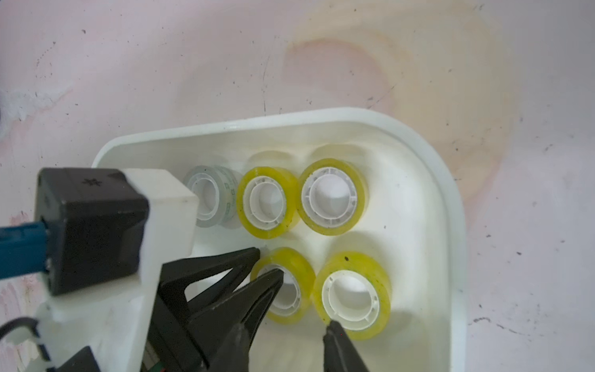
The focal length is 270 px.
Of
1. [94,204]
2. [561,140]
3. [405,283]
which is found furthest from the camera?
[405,283]

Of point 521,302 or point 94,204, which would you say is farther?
point 521,302

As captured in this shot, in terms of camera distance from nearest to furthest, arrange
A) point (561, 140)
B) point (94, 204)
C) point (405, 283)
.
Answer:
point (94, 204)
point (561, 140)
point (405, 283)

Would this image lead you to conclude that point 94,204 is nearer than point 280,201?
Yes

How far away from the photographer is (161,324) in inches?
5.36

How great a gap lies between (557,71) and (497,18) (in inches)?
1.54

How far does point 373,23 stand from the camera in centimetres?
17.3

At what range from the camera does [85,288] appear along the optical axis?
9.4 cm

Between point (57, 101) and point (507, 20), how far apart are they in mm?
450

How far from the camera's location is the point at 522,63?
0.147 m

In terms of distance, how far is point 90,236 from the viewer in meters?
0.087

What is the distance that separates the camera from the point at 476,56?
15.4 centimetres

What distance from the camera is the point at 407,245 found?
0.175 meters

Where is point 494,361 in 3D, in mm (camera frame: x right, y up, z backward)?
(114, -95, -162)

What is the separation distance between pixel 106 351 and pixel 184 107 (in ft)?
0.604

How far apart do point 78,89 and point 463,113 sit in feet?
1.275

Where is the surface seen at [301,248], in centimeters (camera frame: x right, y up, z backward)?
(0.2, -4.4, -20.3)

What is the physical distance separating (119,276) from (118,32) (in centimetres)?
27.5

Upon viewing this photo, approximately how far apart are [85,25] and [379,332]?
406 millimetres

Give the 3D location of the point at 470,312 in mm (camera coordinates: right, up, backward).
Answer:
(102, -70, -165)

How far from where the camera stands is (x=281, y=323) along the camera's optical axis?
216 millimetres

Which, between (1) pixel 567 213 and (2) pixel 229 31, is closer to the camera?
(1) pixel 567 213

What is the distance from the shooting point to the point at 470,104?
15.7cm
